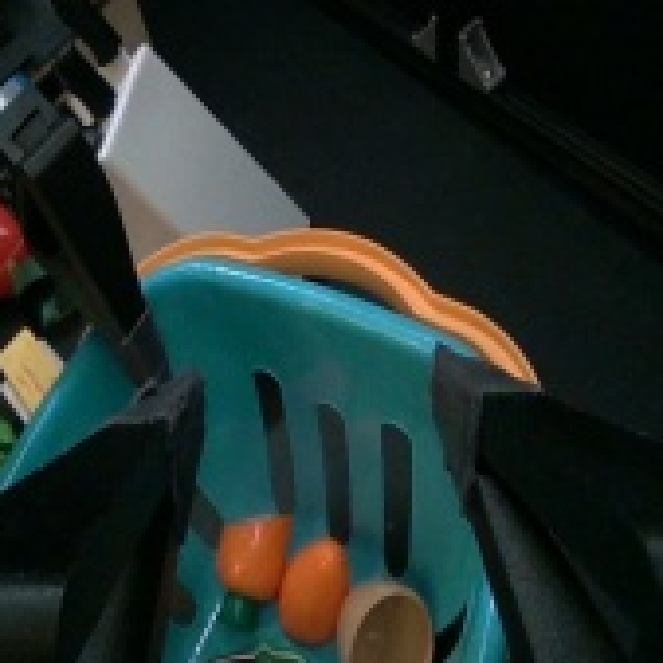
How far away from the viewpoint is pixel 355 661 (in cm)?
26.5

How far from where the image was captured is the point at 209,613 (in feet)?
1.011

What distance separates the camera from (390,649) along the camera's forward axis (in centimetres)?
26.9

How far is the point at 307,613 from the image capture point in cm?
28.5
